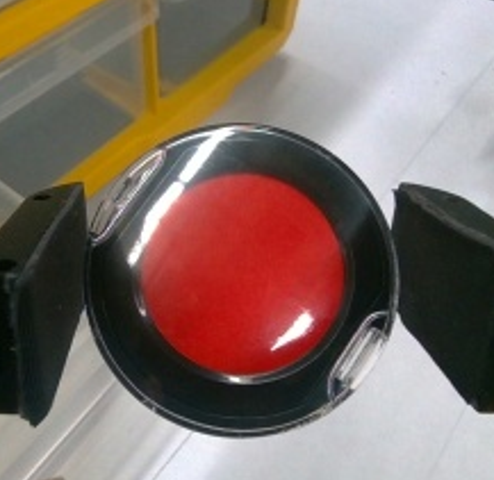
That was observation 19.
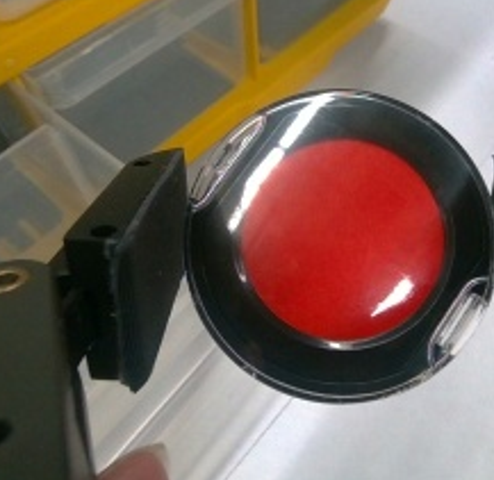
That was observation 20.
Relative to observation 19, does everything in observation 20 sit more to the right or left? right
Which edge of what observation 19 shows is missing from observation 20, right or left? right
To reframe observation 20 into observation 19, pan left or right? right
